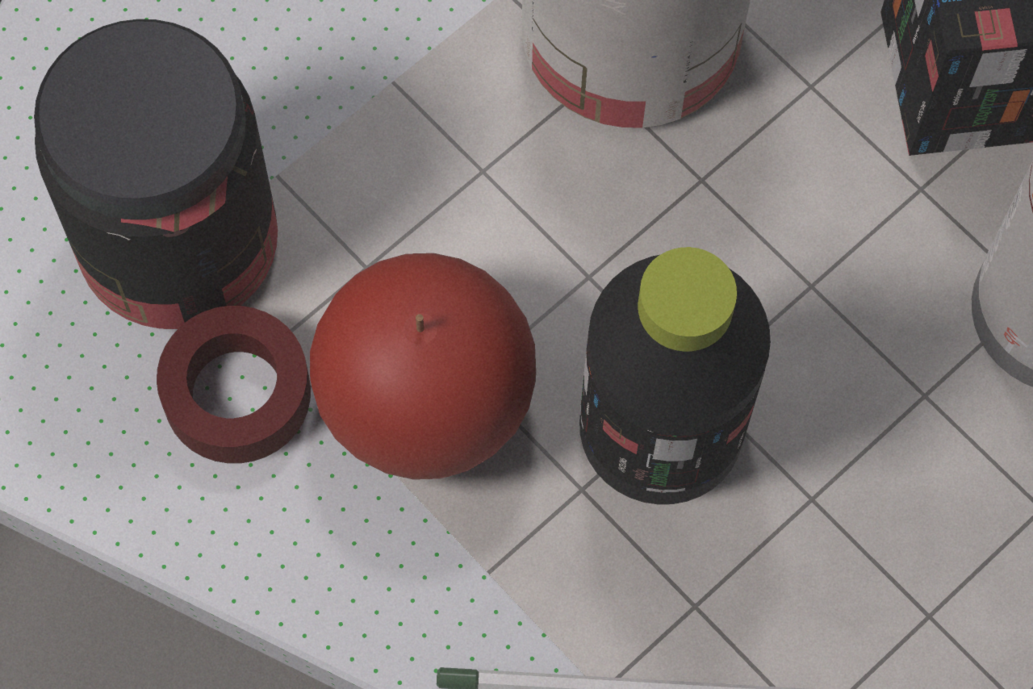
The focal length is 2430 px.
Looking at point (9, 547) and point (995, 77), what sits nearer the lens is point (995, 77).
The depth offset of point (612, 140) relative to the bottle near (671, 375) is fifteen centimetres.
Relative to the camera, the jar near (156, 171) sits at a depth of seventy-nine centimetres.
The distance of the bottle near (671, 375) from the jar near (156, 171) is about eighteen centimetres.
The distance between the lens and point (982, 355) is eighty-nine centimetres.
